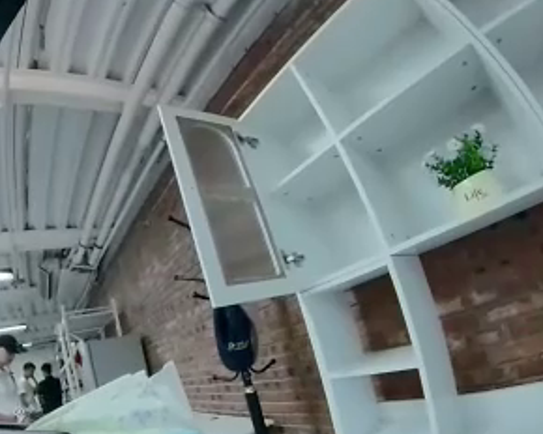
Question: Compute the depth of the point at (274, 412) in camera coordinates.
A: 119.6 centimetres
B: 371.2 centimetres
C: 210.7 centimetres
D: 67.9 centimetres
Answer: A

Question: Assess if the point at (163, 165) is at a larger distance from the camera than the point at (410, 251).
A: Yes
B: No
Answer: A

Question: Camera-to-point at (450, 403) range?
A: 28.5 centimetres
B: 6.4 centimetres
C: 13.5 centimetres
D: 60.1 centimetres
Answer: D

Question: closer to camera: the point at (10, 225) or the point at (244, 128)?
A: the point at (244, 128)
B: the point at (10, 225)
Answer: A

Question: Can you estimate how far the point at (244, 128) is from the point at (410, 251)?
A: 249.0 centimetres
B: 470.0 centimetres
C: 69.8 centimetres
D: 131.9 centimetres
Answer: C

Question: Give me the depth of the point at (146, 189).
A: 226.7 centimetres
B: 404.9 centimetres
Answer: A

